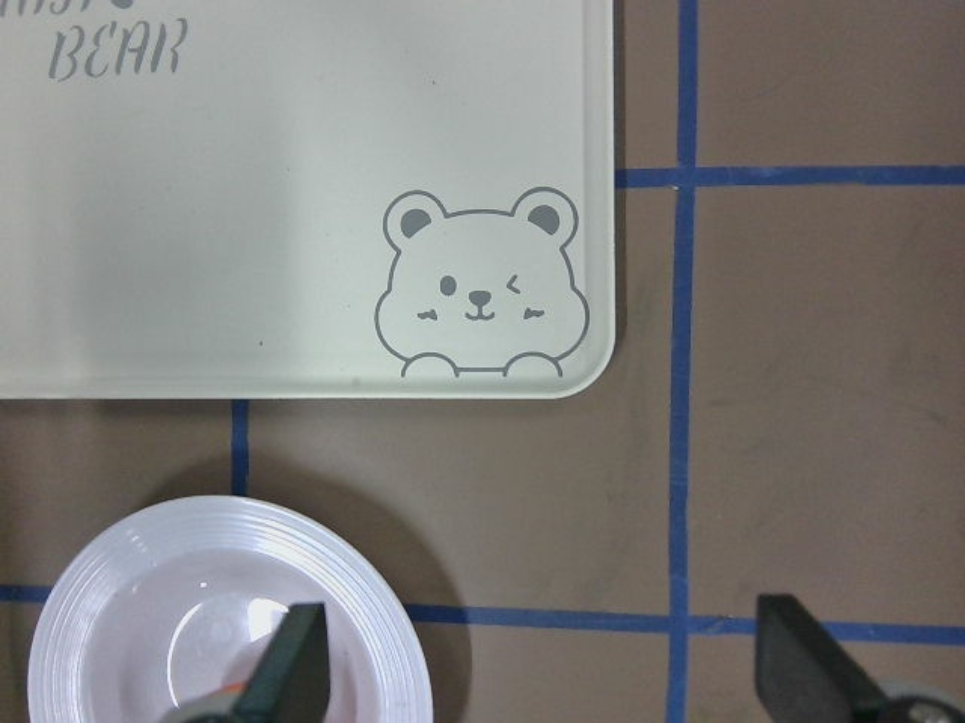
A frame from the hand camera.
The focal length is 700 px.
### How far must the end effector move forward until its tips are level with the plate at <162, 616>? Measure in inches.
approx. 8.6 in

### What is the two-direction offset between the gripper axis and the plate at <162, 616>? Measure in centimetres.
left: 19.2 cm / down: 10.9 cm

